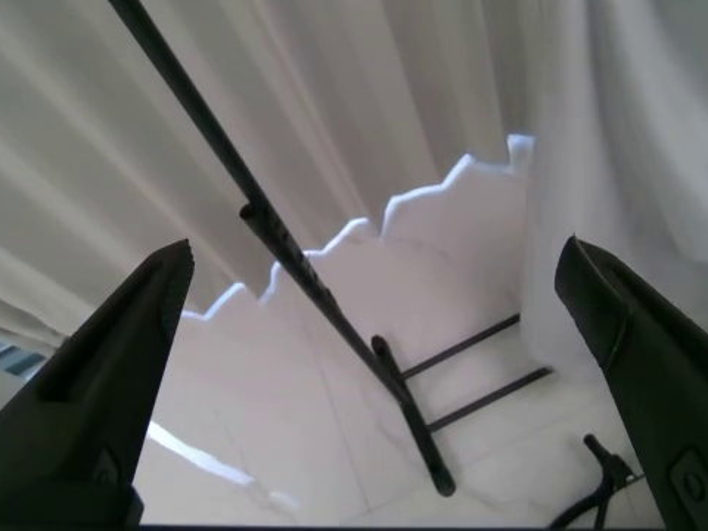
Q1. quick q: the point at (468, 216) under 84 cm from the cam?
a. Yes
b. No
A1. b

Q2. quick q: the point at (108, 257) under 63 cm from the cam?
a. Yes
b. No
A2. b

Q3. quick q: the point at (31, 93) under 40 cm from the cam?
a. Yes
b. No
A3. b

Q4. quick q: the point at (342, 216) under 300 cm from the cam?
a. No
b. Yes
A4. b

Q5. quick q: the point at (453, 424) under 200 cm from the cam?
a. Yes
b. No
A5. a

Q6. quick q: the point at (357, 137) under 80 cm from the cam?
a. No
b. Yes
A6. a

